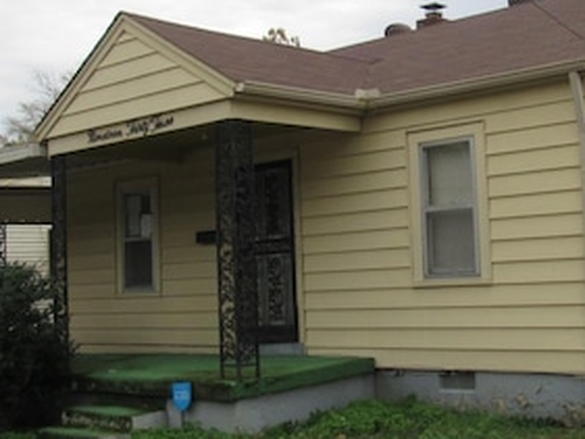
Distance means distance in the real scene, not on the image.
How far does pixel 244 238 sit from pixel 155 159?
10.8 feet

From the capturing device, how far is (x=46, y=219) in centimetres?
1651

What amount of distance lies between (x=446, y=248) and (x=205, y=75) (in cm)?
264

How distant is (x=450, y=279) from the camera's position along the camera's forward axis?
8.27 metres

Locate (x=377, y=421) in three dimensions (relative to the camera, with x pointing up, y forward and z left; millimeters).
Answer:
(-1713, 7941, -731)

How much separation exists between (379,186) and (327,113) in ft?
2.80

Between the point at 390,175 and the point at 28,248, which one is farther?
the point at 28,248

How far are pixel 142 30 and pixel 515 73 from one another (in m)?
3.61

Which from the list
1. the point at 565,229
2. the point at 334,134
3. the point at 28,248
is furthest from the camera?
the point at 28,248

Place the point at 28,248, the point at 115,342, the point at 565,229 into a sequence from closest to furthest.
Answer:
1. the point at 565,229
2. the point at 115,342
3. the point at 28,248

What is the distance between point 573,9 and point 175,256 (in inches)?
209

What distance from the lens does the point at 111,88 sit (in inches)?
373

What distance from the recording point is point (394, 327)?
8741mm

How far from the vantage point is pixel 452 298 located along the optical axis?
8.27 metres

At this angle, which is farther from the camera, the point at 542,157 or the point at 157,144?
the point at 157,144

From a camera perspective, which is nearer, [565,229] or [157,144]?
[565,229]

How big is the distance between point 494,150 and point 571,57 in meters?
1.07

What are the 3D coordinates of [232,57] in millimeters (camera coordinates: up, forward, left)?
(1531, 8902, 554)

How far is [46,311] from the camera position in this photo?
982cm

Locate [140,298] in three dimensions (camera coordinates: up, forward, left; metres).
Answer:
(-0.95, 11.64, 1.80)

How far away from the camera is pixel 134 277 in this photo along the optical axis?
468 inches

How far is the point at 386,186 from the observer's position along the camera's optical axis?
8.84m

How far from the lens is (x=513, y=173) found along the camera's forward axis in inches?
311
